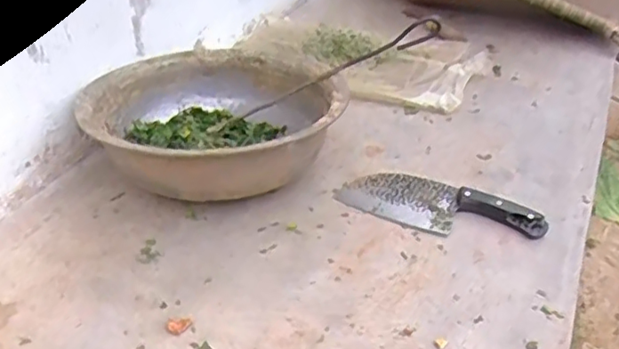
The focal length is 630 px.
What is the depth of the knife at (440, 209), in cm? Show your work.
Opposite edges: (340, 187), (546, 231)
Physical span across the view ≈ 25.7 cm
Span in pixels = √((546 - 340)² + (231 - 187)²) = 211 px
Distance = focal length × physical span / span in pixels = 630 × 25.7 / 211 = 76.7 cm
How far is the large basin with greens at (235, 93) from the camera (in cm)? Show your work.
Opposite edges: (73, 103), (348, 103)
Physical span across the view ≈ 36.3 cm
Span in pixels = 348 - 73 = 275 px
Distance = focal length × physical span / span in pixels = 630 × 36.3 / 275 = 83.2 cm
